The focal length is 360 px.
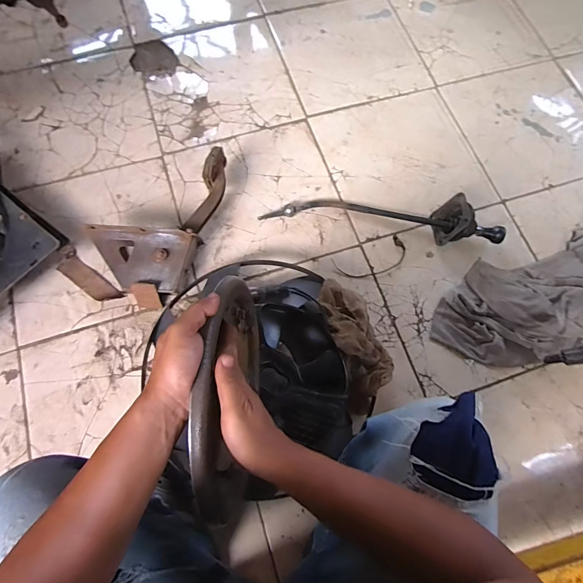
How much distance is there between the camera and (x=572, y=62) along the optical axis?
3.506 ft

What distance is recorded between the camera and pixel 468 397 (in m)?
0.396

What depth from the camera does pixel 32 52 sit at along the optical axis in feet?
3.335

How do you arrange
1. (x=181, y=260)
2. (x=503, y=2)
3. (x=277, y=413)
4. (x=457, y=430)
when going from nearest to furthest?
(x=457, y=430)
(x=277, y=413)
(x=181, y=260)
(x=503, y=2)

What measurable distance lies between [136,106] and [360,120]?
606 millimetres

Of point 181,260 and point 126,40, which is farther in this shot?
point 126,40

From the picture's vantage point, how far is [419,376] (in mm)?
789

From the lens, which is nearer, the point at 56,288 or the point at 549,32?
the point at 56,288

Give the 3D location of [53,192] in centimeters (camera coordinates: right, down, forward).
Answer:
(-57.6, -23.9, 88.3)

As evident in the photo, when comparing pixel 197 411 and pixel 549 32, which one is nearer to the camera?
pixel 197 411

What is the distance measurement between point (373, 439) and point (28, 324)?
0.745 meters

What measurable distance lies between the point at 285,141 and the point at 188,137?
25.7 centimetres

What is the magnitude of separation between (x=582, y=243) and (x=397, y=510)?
0.878 meters

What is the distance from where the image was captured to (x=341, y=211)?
91.2 cm

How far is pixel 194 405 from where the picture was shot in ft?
1.116

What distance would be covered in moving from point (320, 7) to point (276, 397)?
3.735 feet

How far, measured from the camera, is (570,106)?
103.4 cm

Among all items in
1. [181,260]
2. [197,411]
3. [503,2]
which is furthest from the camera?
[503,2]

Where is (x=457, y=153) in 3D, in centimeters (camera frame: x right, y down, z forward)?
(44.2, -36.5, 96.7)

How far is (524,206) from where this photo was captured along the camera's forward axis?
0.929m

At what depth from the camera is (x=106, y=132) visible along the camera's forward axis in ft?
3.134

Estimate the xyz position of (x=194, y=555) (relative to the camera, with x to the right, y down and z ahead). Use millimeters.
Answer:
(-104, 283, 391)

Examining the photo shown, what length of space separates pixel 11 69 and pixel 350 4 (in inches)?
38.74
